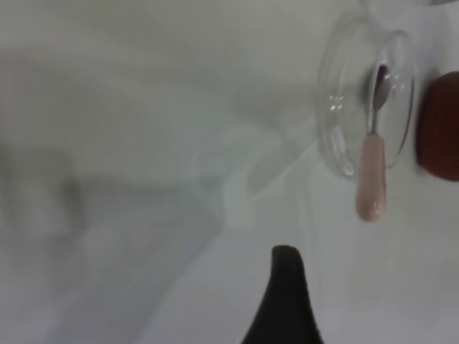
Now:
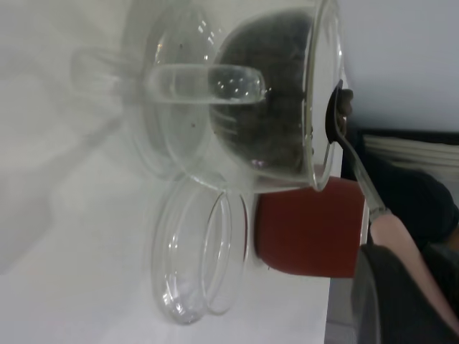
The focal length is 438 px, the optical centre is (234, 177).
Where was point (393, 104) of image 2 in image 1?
out of view
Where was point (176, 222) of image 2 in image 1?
[349, 69]
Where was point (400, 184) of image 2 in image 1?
out of view
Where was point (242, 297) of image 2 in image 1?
[402, 196]
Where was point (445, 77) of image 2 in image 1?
out of view
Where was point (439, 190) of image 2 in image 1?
out of view
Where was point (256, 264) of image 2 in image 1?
[417, 169]
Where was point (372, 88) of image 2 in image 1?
out of view
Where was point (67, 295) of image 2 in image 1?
[262, 75]
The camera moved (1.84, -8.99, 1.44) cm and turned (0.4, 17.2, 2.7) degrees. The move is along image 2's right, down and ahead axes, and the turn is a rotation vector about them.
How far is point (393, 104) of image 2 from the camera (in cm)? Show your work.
Same point in image 1: out of view, so can't triangulate
Estimated depth: about 114.4 cm
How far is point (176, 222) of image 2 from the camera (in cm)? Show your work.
Same point in image 1: (349, 69)
Lens distortion: small
Without the rotation = (349, 69) rotated by (-0.4, -17.2, -2.7) degrees = (210, 73)
Shift in y = 73 - 222 = -149 px
Pixels from centre = 73 - 177 = -104 px
Depth = (focal length * move down - pixels from centre * move ahead) / shift = (438 * (-8.99) - (-104) * 1.44) / (-149) = (-3937.62 - (-149.76)) / (-149) = -3787.86 / (-149) = 25.4 cm
